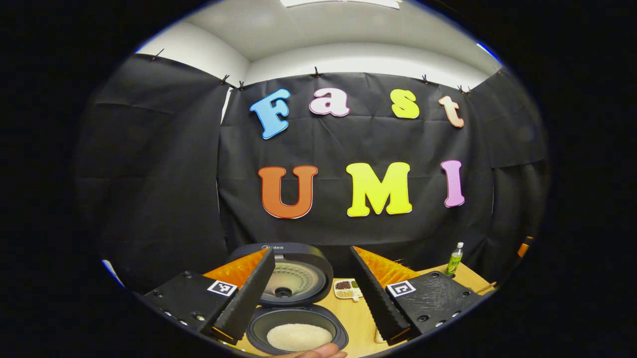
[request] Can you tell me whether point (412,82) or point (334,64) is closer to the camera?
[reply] point (412,82)
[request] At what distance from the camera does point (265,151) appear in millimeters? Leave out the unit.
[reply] 816
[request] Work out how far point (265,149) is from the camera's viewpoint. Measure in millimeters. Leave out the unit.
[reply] 817
